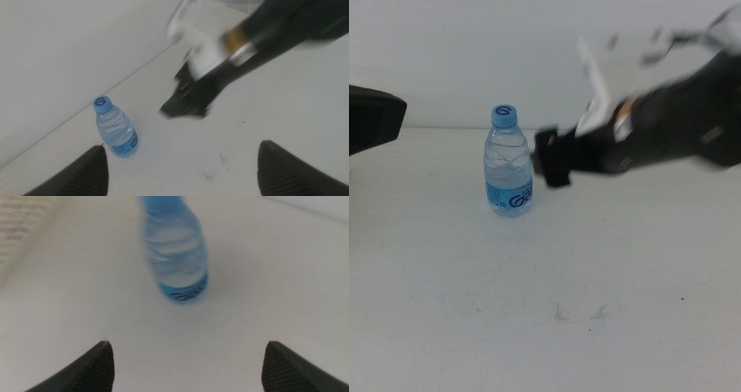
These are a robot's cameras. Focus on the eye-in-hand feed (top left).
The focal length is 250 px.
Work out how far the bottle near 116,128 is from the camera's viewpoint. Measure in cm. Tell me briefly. Measured from the camera, the bottle near 116,128 is 47.1 centimeters away.
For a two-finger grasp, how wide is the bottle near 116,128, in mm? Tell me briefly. A grasp on the bottle near 116,128 requires a jaw opening of about 61 millimeters.
